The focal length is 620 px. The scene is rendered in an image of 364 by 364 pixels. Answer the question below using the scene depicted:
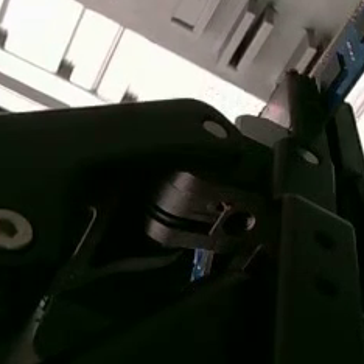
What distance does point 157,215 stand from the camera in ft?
0.358

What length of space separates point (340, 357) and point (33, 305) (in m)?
0.037

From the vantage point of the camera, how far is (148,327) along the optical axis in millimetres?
75

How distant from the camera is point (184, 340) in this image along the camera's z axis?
7.5 cm

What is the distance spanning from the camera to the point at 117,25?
1.130ft

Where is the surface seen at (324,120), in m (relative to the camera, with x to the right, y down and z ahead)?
(0.034, -0.014, 0.142)

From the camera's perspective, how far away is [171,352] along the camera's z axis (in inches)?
2.87

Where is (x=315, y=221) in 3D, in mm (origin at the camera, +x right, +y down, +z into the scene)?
(21, 6, 96)

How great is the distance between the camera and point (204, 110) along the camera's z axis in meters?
0.117

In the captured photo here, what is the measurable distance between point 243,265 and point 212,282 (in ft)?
0.044

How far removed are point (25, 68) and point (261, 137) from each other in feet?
0.880

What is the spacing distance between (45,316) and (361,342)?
1.59 inches

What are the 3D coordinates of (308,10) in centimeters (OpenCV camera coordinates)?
(6.7, -9.1, 31.7)

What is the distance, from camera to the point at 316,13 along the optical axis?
0.317 m

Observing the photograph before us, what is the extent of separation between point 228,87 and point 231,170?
248mm

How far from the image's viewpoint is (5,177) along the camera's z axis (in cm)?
8.3

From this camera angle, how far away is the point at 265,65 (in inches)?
13.28

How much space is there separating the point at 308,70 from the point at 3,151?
252mm
